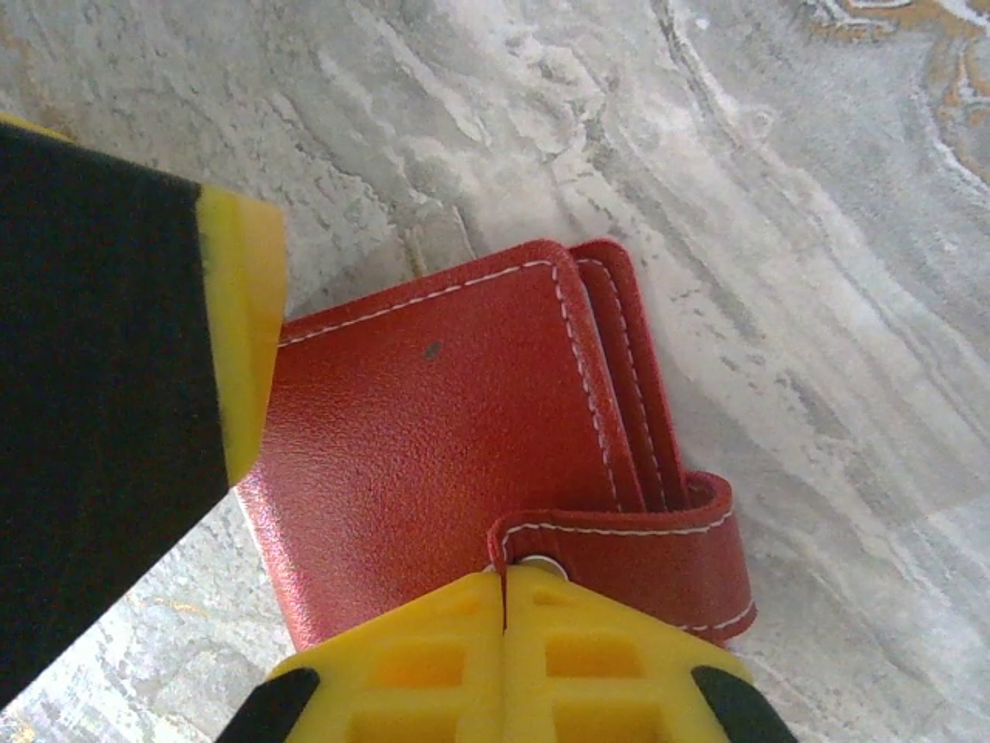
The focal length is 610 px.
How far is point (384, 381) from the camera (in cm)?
9.6
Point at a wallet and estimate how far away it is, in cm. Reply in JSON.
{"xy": [469, 417], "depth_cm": 9.5}
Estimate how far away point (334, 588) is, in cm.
10.6
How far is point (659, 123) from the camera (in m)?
0.093
